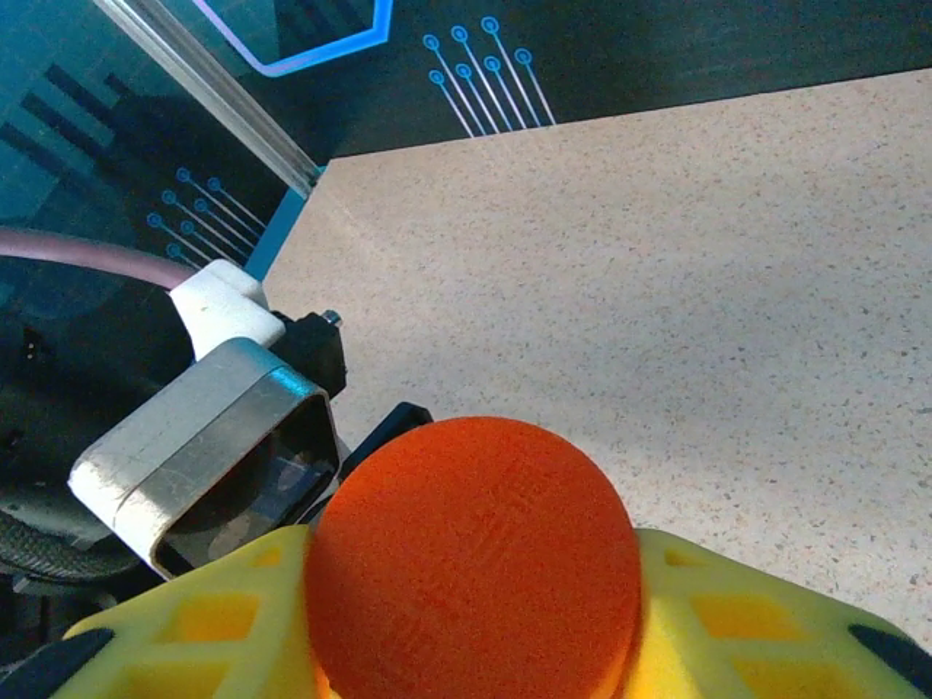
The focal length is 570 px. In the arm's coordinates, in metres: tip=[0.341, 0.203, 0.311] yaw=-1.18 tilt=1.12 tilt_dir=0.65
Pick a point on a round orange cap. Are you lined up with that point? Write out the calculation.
Round orange cap: pixel (474, 561)
Where the gripper would land if lowered vertically: (476, 567)
Gap right in the picture ~ 0.008 m
Gap up in the picture ~ -0.003 m
Picture right, in the arm's axes = (cos(yaw), sin(yaw)) = (cos(-1.18), sin(-1.18)) = (0.381, -0.925)
Picture up, in the arm's axes = (-sin(yaw), cos(yaw)) = (0.925, 0.381)
Move = gap right * picture right + gap up * picture up = 0.008 * (0.381, -0.925) + (-0.003) * (0.925, 0.381) = (0.000, -0.009) m
Goal = tip + move = (0.341, 0.203) + (0.000, -0.009) = (0.341, 0.194) m
Distance to move = sqrt(0.000**2 + (-0.009)**2) = 0.009 m
Lined up (within 0.02 m)? 0.009 < 0.02, so yes
